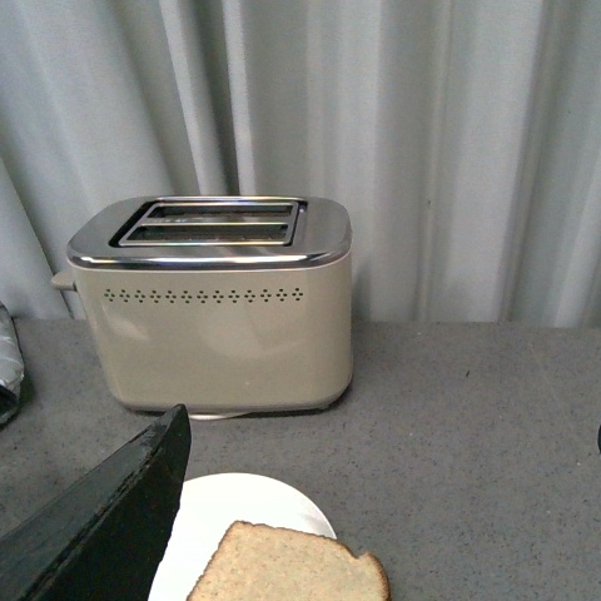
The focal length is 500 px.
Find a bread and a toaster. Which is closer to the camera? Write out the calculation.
Bread: pixel (261, 562), depth ≈ 35.0 cm
Toaster: pixel (215, 297), depth ≈ 42.1 cm
Depths: 35.0 < 42.1
Closer to the camera: bread
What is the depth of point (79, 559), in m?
0.064
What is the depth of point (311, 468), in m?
0.447
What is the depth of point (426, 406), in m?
0.517
